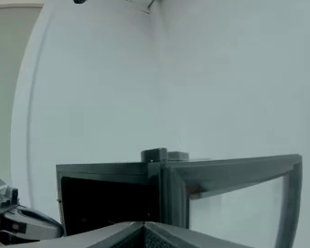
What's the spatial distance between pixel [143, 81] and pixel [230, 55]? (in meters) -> 0.637 meters
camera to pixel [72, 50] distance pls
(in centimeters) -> 85.8 centimeters
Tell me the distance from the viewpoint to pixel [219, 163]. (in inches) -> 5.3 inches
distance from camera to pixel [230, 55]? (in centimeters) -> 74.3 centimeters
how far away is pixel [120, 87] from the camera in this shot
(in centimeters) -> 98.5 centimeters
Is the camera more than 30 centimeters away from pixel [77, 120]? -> Yes
